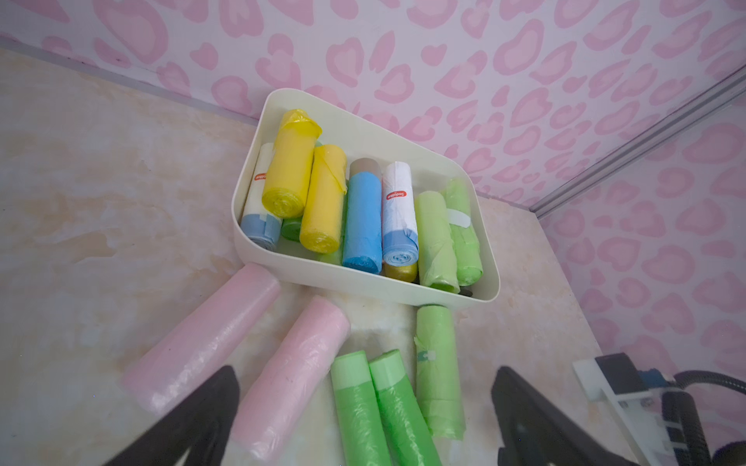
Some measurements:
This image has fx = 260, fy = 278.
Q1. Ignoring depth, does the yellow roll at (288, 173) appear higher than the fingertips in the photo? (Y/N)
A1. Y

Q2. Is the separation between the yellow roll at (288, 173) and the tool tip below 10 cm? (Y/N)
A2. N

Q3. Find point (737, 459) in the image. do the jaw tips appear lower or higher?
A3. higher

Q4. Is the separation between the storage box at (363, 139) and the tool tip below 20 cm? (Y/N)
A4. N

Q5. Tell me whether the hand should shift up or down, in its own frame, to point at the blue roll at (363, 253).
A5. down

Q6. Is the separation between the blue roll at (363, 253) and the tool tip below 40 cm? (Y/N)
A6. Y

